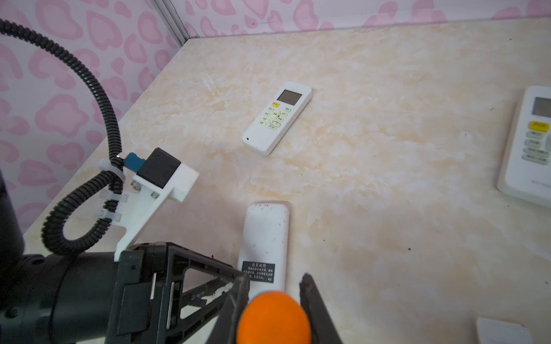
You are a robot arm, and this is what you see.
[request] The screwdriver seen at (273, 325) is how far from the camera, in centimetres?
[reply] Looks like 6 centimetres.
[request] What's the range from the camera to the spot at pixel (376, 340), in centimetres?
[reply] 17 centimetres or so.
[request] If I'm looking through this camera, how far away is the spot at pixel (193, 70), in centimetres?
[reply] I'd estimate 49 centimetres.
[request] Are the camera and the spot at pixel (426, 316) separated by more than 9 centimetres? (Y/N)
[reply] Y.
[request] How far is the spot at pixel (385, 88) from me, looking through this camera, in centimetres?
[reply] 30 centimetres.
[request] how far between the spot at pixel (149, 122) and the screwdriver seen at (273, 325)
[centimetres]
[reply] The distance is about 49 centimetres.
